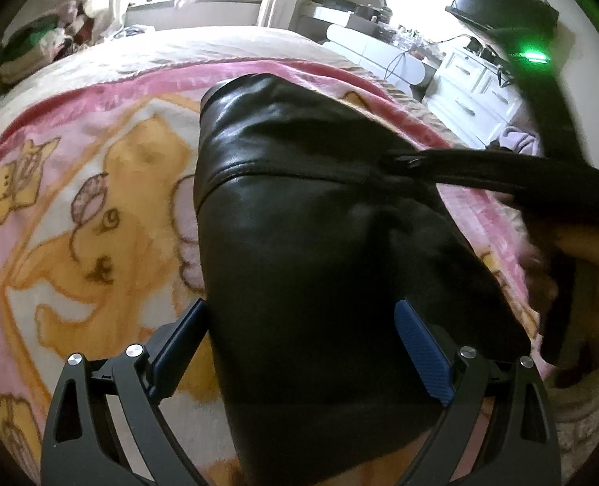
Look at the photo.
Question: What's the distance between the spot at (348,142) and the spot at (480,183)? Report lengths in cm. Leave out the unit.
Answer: 9

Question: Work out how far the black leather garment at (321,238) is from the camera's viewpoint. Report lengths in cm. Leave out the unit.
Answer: 12

